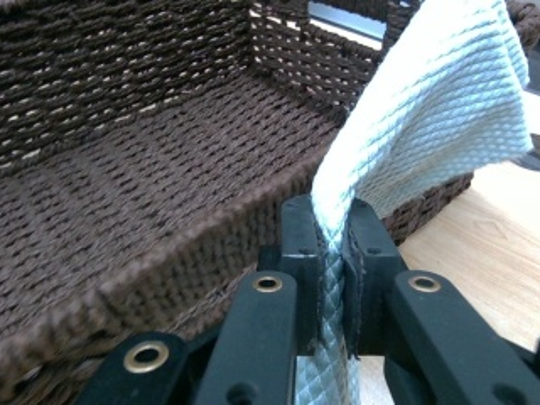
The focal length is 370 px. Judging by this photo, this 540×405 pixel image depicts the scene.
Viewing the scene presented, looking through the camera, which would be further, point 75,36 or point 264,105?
point 264,105

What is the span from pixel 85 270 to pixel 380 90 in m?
0.223

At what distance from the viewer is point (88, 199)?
287mm

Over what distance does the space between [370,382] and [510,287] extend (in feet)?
0.339

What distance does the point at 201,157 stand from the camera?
0.314m

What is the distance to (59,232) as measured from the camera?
10.53 inches

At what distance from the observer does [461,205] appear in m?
0.253

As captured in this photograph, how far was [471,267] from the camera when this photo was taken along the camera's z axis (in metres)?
0.219

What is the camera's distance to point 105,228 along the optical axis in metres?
0.265

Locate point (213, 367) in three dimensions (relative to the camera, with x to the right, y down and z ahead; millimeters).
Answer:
(-8, 23, 51)

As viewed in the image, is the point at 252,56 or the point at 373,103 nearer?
the point at 373,103

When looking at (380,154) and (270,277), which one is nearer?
(270,277)

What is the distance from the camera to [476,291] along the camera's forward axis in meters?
0.209

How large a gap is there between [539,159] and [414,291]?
0.287 metres

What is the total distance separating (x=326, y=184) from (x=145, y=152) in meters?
0.263

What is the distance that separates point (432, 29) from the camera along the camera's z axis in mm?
90

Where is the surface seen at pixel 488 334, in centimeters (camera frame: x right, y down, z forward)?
(3.3, 2.0, 5.4)
